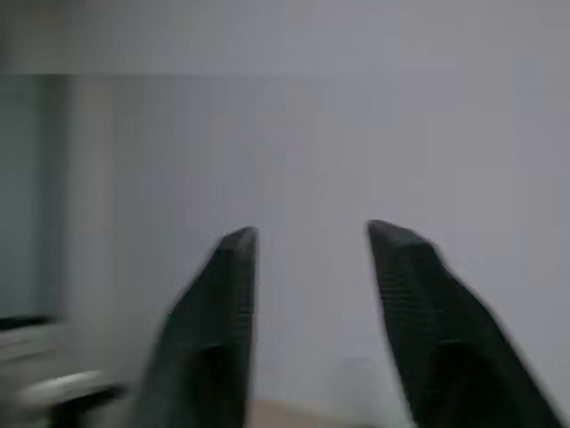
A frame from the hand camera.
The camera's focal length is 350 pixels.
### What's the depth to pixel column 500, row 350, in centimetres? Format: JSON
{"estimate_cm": 6.0}

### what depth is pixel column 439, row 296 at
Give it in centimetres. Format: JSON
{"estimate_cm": 6.4}

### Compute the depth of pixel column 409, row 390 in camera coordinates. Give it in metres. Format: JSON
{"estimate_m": 0.071}

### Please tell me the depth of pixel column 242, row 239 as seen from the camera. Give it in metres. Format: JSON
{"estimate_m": 0.076}

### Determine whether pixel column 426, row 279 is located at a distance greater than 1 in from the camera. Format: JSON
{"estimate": true}

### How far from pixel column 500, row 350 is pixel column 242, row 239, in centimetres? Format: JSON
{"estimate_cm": 5.3}

